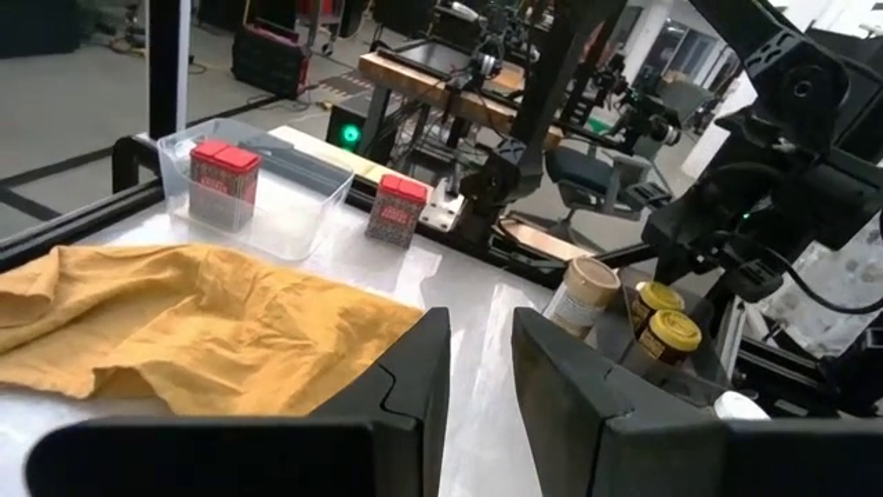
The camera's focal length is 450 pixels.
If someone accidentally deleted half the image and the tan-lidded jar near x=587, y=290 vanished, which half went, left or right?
right
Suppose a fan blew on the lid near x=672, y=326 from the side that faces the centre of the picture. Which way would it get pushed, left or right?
right
